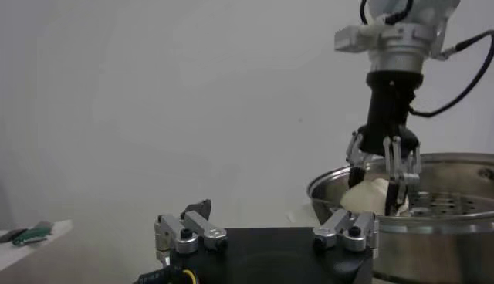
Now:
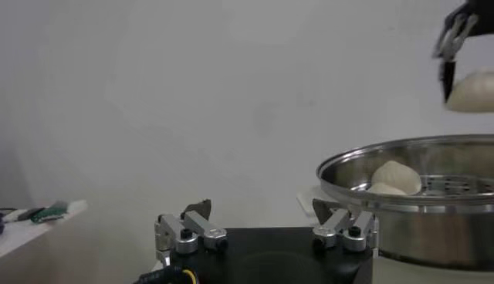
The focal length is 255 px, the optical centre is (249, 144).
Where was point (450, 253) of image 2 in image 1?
[438, 273]
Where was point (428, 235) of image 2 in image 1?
[416, 256]
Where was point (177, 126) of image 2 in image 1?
[168, 144]
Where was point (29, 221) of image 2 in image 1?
[10, 243]
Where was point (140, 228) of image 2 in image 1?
[127, 248]
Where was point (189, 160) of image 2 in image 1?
[179, 178]
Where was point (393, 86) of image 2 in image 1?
hidden
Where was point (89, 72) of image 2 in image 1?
[79, 89]
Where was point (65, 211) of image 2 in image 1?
[49, 233]
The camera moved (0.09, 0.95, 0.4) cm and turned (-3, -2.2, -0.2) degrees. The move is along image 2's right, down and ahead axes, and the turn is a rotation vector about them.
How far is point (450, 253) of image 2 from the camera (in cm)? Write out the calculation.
In image 1: (438, 273)
Lens distortion: small
With the camera's turn undone = (438, 273) rotated by (3, 2.2, 0.2) degrees = (448, 261)
Parallax in y = 261 - 253 = 8 px, too small to triangulate
Depth by eye ≈ 23.8 cm
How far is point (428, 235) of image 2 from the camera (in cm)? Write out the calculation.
In image 1: (416, 256)
Lens distortion: small
With the camera's turn undone = (416, 256) rotated by (3, 2.2, 0.2) degrees = (426, 244)
Parallax in y = 244 - 235 = 9 px, too small to triangulate
Depth by eye ≈ 24.4 cm
